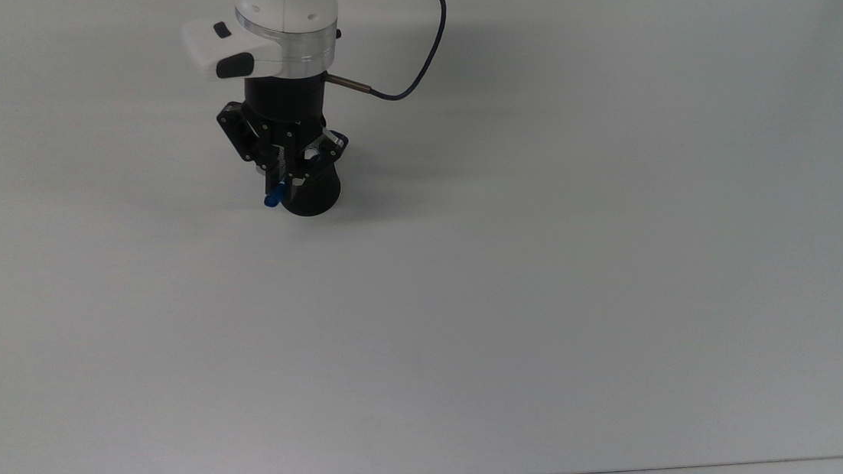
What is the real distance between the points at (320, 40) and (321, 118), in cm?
10.5
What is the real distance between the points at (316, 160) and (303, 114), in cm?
6.5
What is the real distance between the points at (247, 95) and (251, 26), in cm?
8.8
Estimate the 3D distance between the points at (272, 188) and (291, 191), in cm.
2.4
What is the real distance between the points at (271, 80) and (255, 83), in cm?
1.7
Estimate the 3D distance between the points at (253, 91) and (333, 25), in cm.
10.1
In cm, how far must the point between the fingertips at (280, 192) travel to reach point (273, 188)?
1.0
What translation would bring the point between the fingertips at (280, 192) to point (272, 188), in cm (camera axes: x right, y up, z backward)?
-0.7, 0.4, 0.8
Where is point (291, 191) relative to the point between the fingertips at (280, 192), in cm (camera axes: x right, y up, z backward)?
1.6, 0.1, 1.5
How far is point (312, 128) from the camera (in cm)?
67.5
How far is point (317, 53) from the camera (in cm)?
60.1
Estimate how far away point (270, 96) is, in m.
0.627
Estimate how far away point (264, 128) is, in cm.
67.8
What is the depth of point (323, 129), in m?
0.688
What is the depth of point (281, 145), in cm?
69.8
